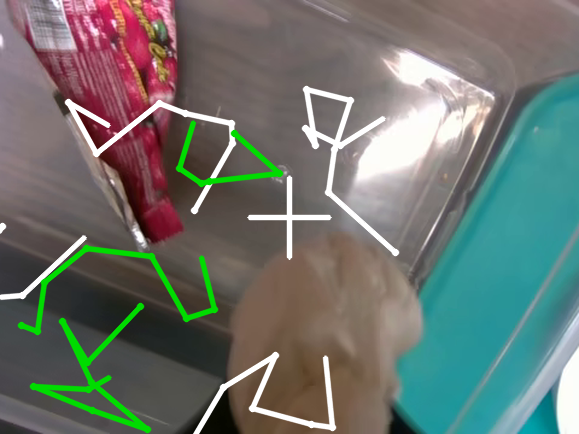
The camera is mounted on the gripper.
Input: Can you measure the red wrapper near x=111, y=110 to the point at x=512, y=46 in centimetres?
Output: 19.1 cm
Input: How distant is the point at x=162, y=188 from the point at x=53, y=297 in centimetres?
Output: 11.4 cm
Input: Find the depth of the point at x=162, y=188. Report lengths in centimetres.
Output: 17.9 cm
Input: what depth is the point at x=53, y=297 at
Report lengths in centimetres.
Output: 23.2 cm
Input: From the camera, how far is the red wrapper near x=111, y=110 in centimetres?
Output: 17.7 cm
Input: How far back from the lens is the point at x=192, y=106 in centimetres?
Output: 20.2 cm
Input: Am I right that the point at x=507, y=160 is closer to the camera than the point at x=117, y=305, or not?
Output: Yes
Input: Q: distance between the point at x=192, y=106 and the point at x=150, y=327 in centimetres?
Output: 13.0 cm
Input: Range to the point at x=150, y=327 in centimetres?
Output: 23.4 cm
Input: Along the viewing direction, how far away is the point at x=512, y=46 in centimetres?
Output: 18.5 cm
